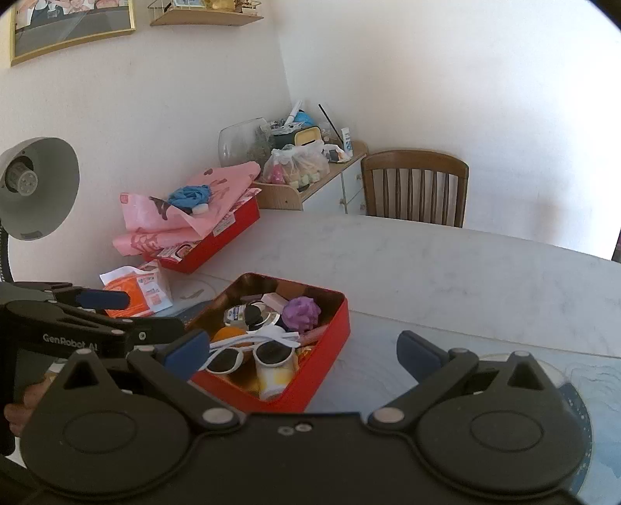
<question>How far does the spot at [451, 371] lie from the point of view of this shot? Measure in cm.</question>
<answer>About 7.3 cm</answer>
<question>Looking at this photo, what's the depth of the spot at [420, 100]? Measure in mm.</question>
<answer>About 956 mm</answer>
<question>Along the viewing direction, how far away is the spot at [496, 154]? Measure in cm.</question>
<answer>About 91.1 cm</answer>
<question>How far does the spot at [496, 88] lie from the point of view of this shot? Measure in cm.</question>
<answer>About 76.0 cm</answer>
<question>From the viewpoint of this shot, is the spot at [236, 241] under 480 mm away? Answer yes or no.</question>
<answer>No</answer>
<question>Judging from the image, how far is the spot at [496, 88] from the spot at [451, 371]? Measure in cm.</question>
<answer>About 119.6 cm</answer>
